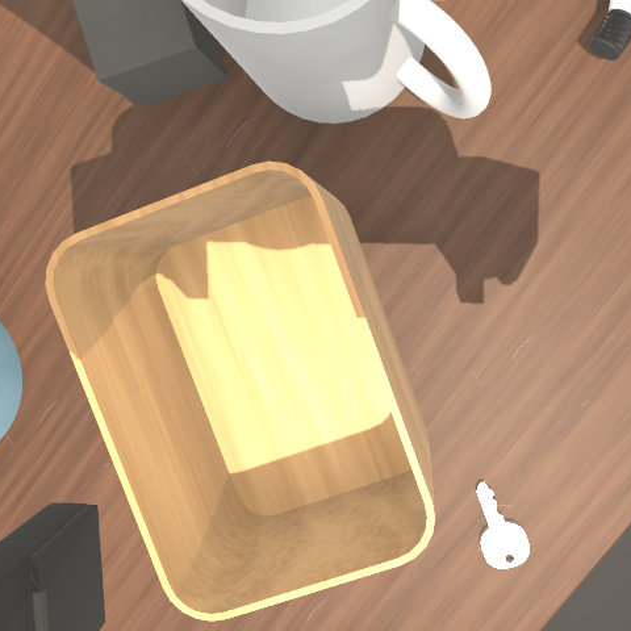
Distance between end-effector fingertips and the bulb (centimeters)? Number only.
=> 22.5
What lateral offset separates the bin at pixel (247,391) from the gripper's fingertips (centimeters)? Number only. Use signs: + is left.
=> 6.1
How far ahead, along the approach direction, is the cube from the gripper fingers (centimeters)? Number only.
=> 13.7
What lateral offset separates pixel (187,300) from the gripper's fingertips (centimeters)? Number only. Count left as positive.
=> 8.9
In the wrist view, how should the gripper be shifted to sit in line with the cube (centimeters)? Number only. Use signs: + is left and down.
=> (8.8, -12.9)
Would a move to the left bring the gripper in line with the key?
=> no
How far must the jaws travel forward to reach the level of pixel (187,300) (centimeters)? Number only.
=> 16.9
